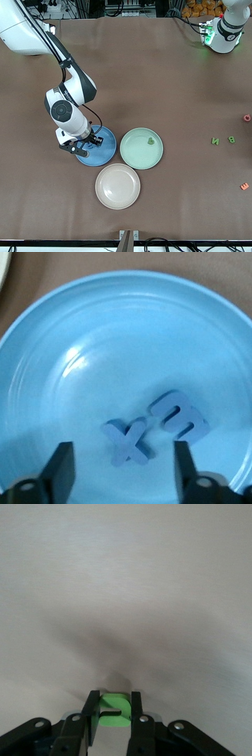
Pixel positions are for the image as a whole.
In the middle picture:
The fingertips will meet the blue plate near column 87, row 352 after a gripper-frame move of 0.025m left, 0.051m up and 0.037m forward.
